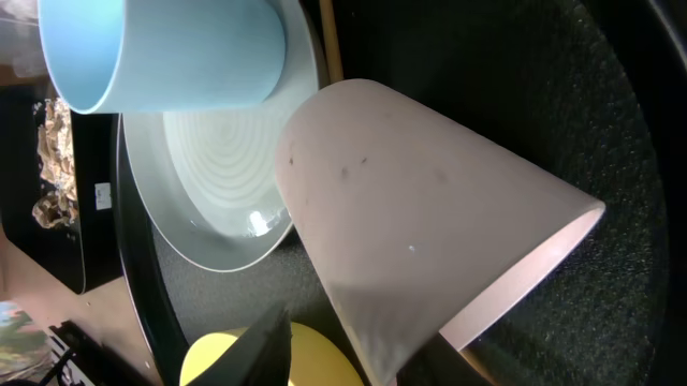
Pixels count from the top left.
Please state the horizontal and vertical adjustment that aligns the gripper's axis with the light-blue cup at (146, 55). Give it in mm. Left by 66mm, then up by 65mm
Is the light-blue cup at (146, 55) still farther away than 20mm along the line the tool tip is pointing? Yes
